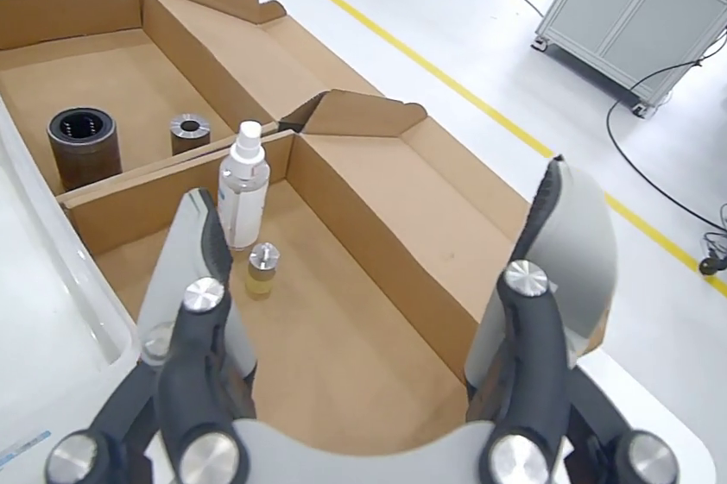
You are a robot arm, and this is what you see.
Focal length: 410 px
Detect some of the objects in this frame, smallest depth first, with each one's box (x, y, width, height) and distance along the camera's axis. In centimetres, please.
white spray bottle: [218, 121, 52, 128], 32.7 cm
small metal cylinder: [47, 108, 75, 83], 33.8 cm
small metal cylinder: [245, 242, 35, 56], 34.2 cm
brown cardboard box: [61, 92, 467, 362], 38.5 cm
small metal cylinder: [170, 114, 41, 41], 40.9 cm

